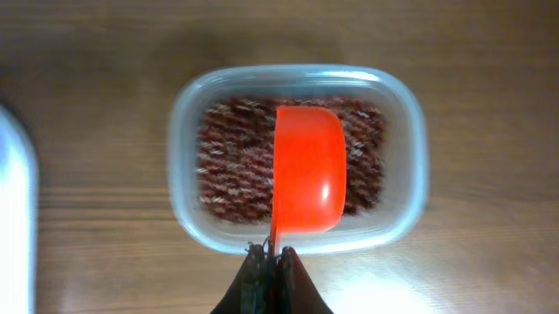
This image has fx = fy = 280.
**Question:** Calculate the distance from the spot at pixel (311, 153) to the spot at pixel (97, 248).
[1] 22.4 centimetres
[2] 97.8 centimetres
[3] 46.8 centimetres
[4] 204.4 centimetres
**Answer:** [1] 22.4 centimetres

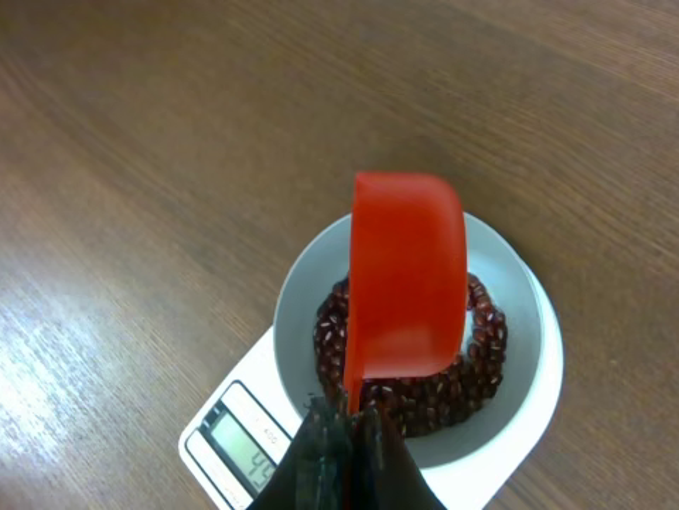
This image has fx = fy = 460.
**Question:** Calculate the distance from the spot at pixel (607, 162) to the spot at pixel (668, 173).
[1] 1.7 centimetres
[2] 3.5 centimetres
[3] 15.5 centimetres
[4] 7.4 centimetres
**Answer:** [2] 3.5 centimetres

